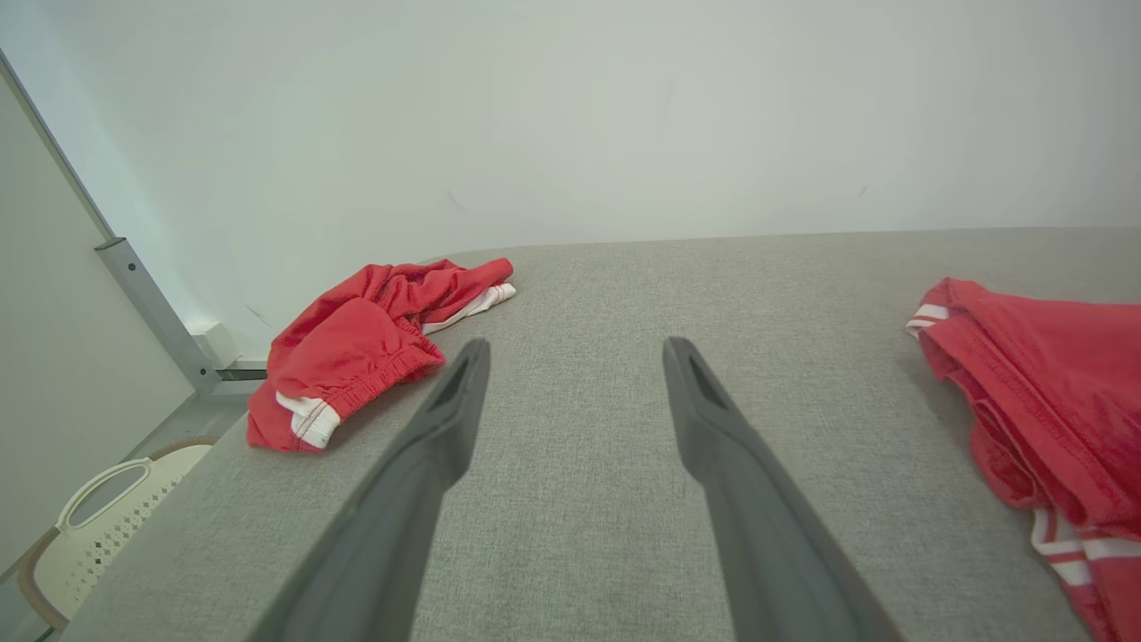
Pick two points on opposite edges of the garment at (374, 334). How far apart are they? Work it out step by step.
True size ≈ 19.4 cm
Edges: (248, 425), (466, 269)
Size in pixels = √((466 − 248)² + (425 − 269)²) = 268 px
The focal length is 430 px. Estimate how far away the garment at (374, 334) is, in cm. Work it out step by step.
Distance from the camera = focal length × true size / size in pixels = 430 × 19.4 / 268 = 31.1 cm
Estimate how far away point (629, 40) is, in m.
0.519
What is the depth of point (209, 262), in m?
0.757
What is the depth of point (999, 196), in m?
0.555
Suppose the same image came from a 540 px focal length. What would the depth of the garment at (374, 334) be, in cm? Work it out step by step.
Distance from the camera = focal length × true size / size in pixels = 540 × 19.4 / 268 = 39.1 cm
